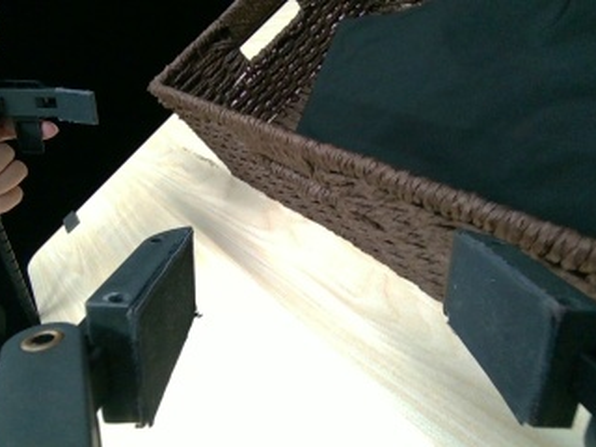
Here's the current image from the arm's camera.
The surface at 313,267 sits 30.2 centimeters from the camera.
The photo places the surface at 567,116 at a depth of 21.3 centimeters.
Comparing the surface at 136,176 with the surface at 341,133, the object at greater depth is the surface at 136,176.
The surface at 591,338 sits 6.7 centimeters from the camera.
